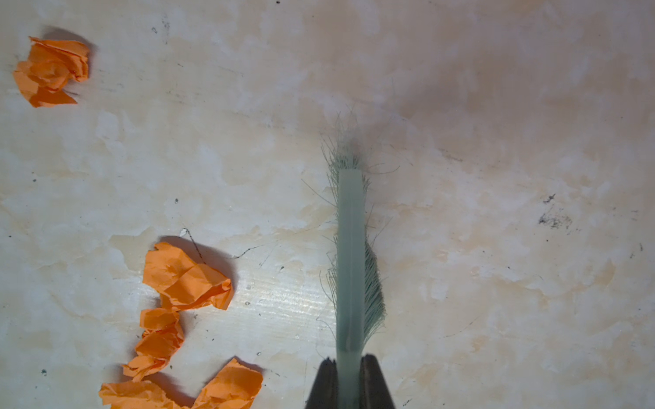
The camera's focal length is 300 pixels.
**Say whether the surface at (x=332, y=76) sits closer to the lens than the surface at (x=527, y=395) does.**
yes

**Give me the depth of the surface at (x=114, y=6). (Unit: cm) Roughly is fine. Tell me briefly.**
About 19 cm.

**How distant is the surface at (x=621, y=162) from the surface at (x=114, y=6) in cm? Roughly is fine. Tell me briefly.**
Somewhere around 36 cm.

**Distance of the surface at (x=400, y=232) from the lens in cm? Roughly is fine. Tell me briefly.**
21 cm, roughly.

**How far would I have to move to get from the surface at (x=544, y=201) to the surface at (x=332, y=76) in a straight line in cm? Roughly is fine. Answer in a sentence.**
I get 18 cm.

